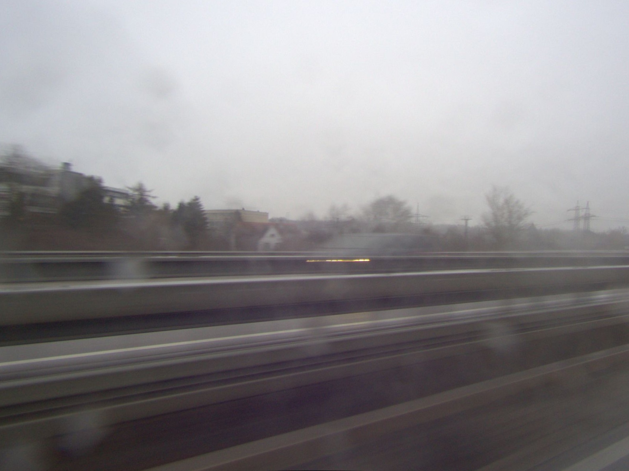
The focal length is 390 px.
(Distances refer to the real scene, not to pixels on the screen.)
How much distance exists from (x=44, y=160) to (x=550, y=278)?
129 ft

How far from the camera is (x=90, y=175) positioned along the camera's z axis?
233 feet

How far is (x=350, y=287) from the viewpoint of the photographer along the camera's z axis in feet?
10.4

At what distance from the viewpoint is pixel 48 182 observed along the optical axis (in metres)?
33.4

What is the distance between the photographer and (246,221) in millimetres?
20835

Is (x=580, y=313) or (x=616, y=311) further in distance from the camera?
(x=616, y=311)

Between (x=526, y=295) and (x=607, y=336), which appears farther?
(x=607, y=336)

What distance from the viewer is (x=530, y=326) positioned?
4.13 m

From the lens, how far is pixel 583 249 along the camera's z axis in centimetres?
738

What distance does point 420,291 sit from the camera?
3.58m

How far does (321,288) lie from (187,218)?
3013 inches

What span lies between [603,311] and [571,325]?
3.00 ft

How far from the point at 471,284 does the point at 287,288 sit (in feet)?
6.77

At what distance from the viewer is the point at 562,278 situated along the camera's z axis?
4849 mm

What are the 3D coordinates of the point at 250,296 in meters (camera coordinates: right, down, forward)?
(-0.46, 0.42, 2.77)

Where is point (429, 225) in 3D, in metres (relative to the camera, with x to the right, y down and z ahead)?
(15.74, -1.25, 52.86)

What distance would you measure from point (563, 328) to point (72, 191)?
78358 millimetres

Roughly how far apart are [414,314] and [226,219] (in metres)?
15.1

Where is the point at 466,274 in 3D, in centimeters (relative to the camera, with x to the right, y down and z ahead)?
(154, 39, 393)

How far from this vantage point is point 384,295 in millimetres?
3326

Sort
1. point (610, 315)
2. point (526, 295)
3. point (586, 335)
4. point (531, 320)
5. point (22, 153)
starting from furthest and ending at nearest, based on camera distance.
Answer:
point (22, 153)
point (586, 335)
point (610, 315)
point (526, 295)
point (531, 320)

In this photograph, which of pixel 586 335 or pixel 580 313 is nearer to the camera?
pixel 580 313

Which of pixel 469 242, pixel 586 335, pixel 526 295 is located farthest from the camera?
pixel 469 242
